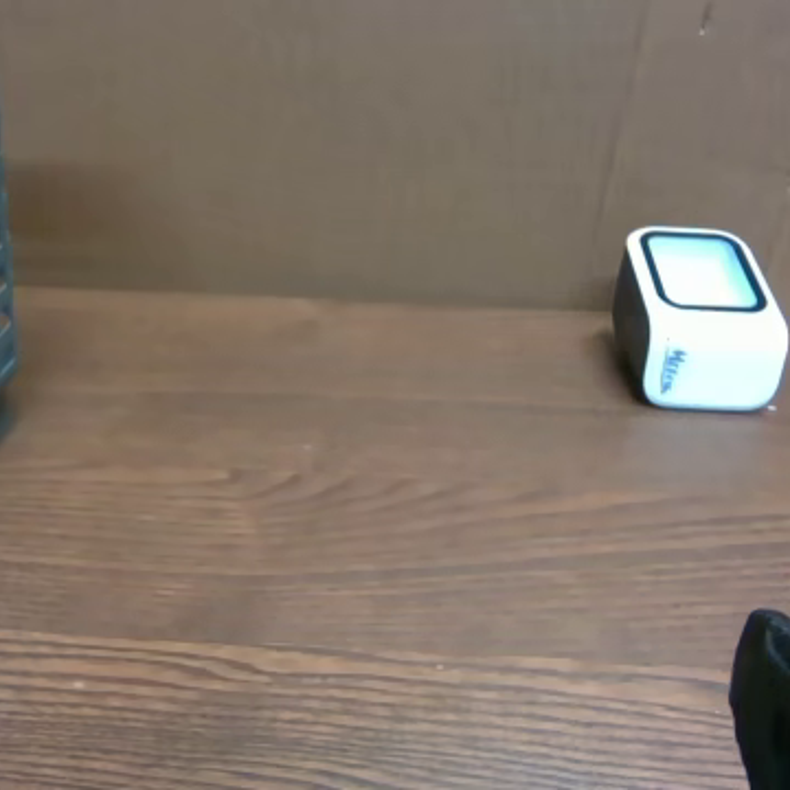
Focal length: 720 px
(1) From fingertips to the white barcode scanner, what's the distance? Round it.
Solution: 17 inches
